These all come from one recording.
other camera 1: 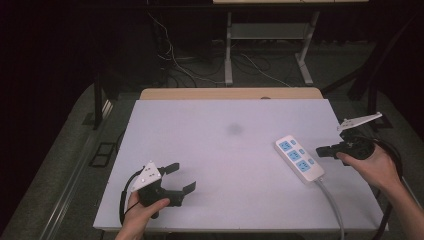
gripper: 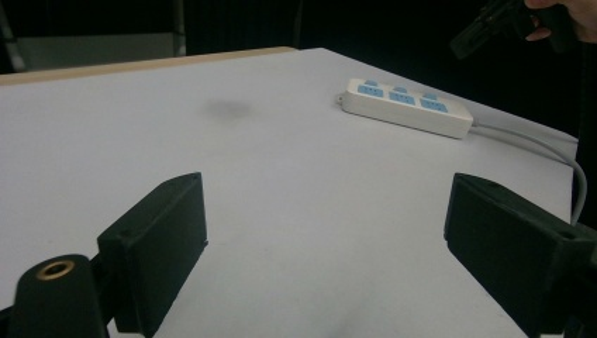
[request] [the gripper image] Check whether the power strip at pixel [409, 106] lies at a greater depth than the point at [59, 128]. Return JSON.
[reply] {"result": true}
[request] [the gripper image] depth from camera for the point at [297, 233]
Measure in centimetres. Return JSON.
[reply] {"result_cm": 21.0}
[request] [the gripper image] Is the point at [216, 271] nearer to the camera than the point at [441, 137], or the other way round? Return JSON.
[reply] {"result": "point at [216, 271]"}
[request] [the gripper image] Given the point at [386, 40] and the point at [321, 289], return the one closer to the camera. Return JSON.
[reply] {"result": "point at [321, 289]"}
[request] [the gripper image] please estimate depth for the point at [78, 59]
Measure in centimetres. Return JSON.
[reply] {"result_cm": 163.7}
